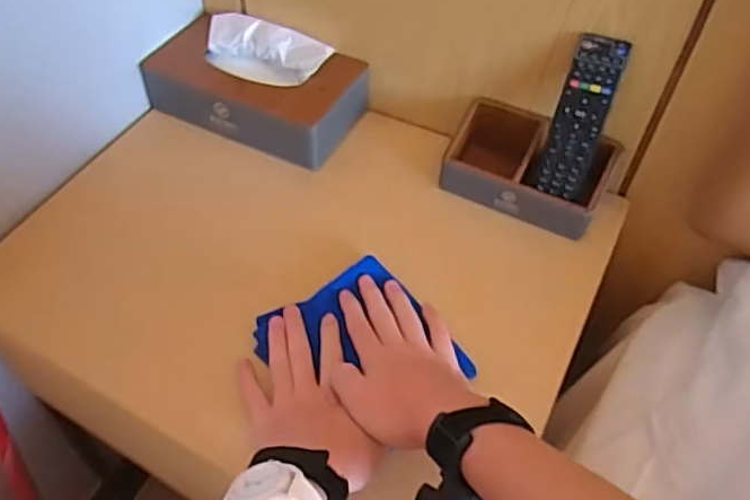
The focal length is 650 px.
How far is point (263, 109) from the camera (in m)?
0.754
